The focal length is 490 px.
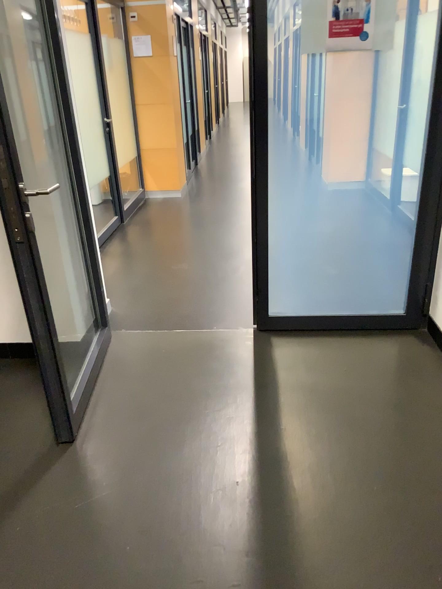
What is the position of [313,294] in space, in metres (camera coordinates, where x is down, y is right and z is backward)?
(0.04, 0.52, -2.74)

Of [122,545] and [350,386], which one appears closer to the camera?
[122,545]

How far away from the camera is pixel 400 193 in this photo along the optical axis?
2453 mm

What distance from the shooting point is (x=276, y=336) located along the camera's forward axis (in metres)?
2.76

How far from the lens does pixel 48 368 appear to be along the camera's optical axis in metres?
1.88

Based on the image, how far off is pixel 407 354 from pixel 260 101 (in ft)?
4.88

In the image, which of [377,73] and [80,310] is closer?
[377,73]

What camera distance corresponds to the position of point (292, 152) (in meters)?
2.42

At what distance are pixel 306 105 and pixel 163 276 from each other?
68.9 inches

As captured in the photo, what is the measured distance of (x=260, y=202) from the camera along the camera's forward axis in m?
2.52

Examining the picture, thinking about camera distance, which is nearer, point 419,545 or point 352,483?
point 419,545

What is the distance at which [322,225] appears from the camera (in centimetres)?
256

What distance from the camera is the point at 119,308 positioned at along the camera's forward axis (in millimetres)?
3160

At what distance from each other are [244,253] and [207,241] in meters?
0.46

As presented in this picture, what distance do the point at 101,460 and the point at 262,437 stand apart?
654 mm

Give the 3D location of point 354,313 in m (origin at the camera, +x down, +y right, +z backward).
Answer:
(0.14, 0.77, -2.79)

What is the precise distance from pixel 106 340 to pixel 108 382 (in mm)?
342

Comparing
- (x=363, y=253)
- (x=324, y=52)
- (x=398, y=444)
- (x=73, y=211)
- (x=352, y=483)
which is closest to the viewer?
(x=352, y=483)

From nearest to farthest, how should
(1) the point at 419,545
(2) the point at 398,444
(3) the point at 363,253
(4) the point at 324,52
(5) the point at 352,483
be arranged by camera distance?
1. (1) the point at 419,545
2. (5) the point at 352,483
3. (2) the point at 398,444
4. (4) the point at 324,52
5. (3) the point at 363,253

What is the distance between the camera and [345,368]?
8.07ft

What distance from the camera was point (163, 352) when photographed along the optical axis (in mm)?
2666

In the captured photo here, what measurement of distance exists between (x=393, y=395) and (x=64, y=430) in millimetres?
1453

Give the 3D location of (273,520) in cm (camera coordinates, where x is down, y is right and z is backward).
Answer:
(78, 18, -164)
